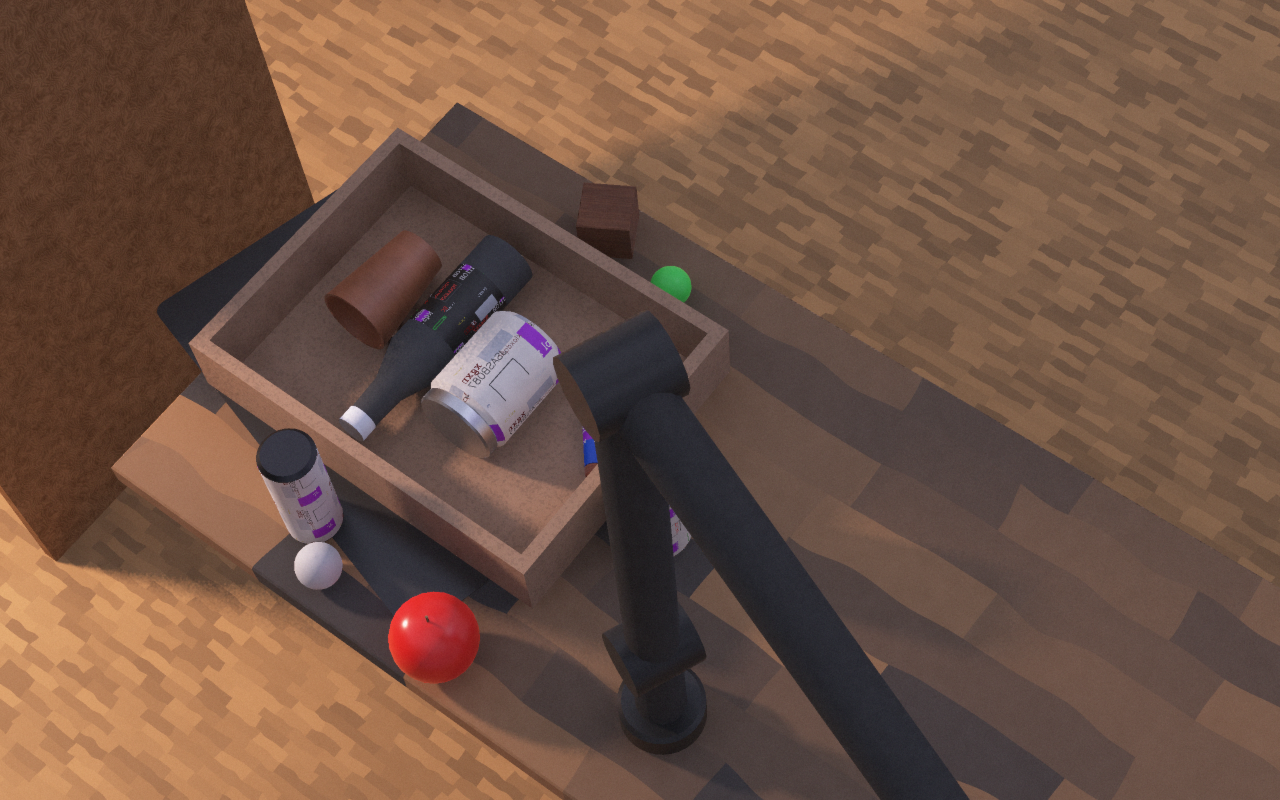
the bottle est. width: 0.2 ft
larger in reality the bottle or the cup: the bottle
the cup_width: 0.2 ft
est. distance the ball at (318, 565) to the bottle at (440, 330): 0.8 ft
